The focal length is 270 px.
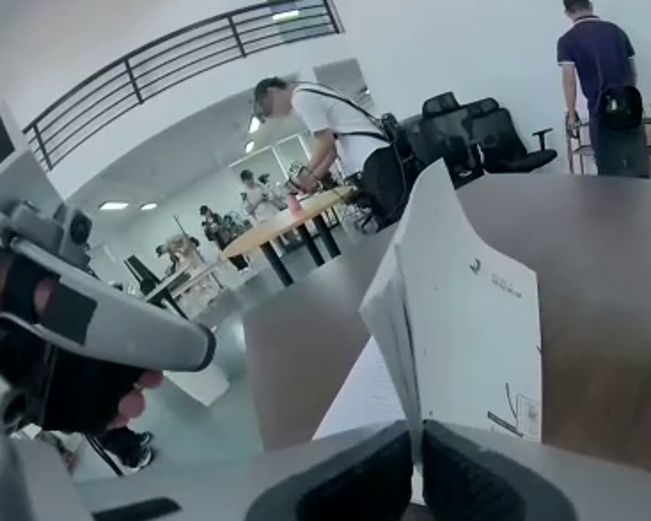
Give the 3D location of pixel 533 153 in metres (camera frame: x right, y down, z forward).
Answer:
(1.735, -1.034, 1.833)

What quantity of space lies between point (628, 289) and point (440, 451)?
0.890 ft

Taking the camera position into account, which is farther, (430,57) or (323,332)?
(430,57)

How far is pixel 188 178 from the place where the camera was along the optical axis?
4131 mm

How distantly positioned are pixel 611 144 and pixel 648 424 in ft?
5.958

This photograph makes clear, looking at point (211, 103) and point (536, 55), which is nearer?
point (536, 55)

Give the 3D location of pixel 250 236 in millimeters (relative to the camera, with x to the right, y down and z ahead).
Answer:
(-478, -155, 1801)

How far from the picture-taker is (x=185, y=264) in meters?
4.270

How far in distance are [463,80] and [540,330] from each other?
10.158 ft

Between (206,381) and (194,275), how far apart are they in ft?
7.740

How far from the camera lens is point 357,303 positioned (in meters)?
0.401

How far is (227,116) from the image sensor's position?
3.951 m

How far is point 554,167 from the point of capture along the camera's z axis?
1.809 metres

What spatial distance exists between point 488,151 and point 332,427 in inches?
101.74

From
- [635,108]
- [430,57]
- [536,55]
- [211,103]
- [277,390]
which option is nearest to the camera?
[277,390]

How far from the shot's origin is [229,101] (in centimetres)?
377.8

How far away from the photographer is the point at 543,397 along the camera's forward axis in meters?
0.135

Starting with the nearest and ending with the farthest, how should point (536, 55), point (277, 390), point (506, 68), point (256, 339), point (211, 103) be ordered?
point (277, 390) → point (256, 339) → point (536, 55) → point (506, 68) → point (211, 103)

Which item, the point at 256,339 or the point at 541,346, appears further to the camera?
the point at 256,339

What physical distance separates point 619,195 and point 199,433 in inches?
95.40

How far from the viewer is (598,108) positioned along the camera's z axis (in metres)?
0.917

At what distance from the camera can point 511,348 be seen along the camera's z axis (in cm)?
15.6

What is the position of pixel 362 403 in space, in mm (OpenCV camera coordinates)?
(27, 125, 215)
